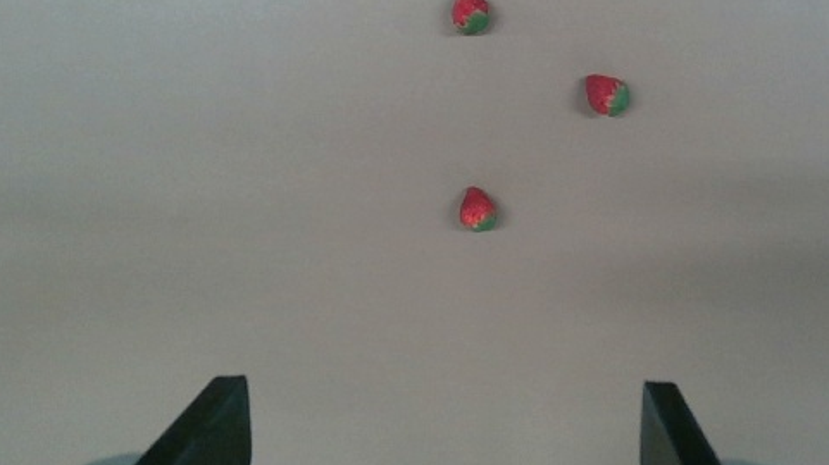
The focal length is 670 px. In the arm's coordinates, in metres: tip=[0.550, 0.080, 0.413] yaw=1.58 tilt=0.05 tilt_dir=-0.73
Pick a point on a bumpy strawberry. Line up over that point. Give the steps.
Bumpy strawberry: at (607, 95)
Going straight down, the gripper lands at: (496, 144)
Offset right in the picture ~ 0.091 m
Offset up in the picture ~ 0.043 m
Picture right, in the arm's axes = (cos(yaw), sin(yaw)) = (cos(1.58), sin(1.58)) = (-0.009, 1.000)
Picture up, in the arm's axes = (-sin(yaw), cos(yaw)) = (-1.000, -0.009)
Move = offset right * picture right + offset up * picture up = 0.091 * (-0.009, 1.000) + 0.043 * (-1.000, -0.009) = (-0.044, 0.091) m
Target = tip + move = (0.550, 0.080) + (-0.044, 0.091) = (0.506, 0.171) m
Distance to move = sqrt((-0.044)**2 + 0.091**2) = 0.101 m
Lined up to begin with (within 0.02 m)? 0.101 >= 0.02, so no
